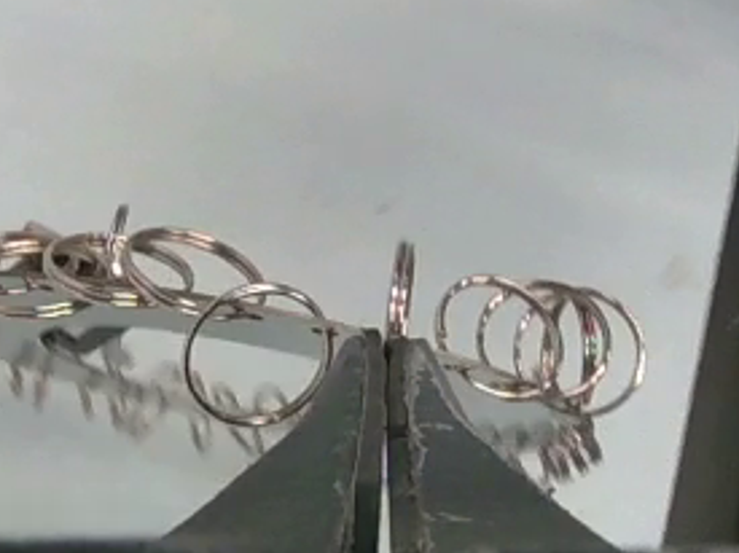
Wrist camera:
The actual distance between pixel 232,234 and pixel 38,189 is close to 7 cm.
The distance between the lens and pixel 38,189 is 39 cm.
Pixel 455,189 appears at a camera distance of 42 cm.
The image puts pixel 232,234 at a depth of 40 cm.
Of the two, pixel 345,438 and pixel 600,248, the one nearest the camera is pixel 345,438.
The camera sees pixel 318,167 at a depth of 41 cm.
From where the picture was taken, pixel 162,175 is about 40 cm away.
